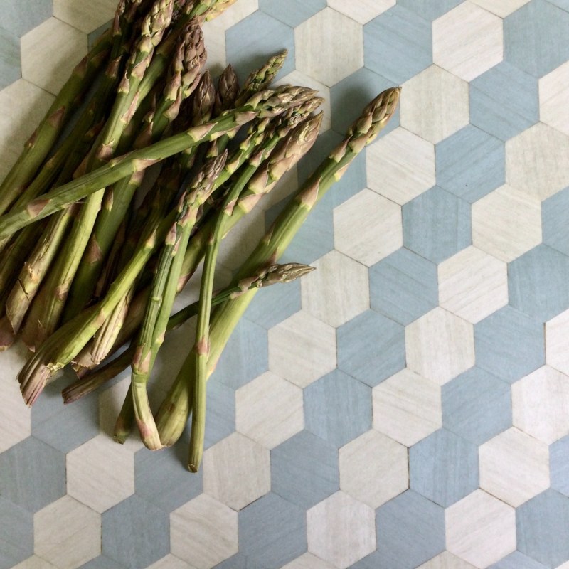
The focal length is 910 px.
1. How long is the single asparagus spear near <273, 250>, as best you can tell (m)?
0.21 metres
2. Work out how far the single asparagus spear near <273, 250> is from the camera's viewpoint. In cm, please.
47 centimetres
